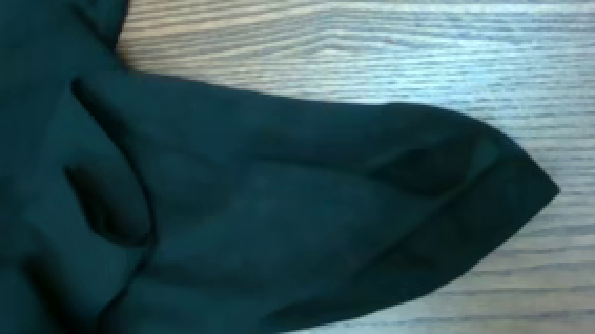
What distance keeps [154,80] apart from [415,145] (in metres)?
0.138

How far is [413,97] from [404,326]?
0.109 metres

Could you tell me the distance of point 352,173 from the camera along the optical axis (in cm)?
32.7

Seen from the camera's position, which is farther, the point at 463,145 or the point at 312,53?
the point at 312,53

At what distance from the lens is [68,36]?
366mm

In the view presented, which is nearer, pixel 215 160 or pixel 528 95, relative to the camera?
pixel 528 95

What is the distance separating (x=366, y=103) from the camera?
1.100 ft

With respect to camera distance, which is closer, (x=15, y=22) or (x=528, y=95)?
(x=528, y=95)

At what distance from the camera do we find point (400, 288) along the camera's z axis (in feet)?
1.061

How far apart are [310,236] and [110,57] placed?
0.144 meters

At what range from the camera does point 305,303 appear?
1.077 ft

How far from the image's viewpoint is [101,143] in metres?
0.349

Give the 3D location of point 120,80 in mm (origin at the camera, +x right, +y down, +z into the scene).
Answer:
(-94, -46, 354)

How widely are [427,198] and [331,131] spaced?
2.24 inches

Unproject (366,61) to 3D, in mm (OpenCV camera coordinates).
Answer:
(34, -52, 335)

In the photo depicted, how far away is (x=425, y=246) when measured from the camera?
320 mm

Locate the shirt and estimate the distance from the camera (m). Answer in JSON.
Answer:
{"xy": [74, 209], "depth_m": 0.338}

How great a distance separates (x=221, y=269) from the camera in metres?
0.338
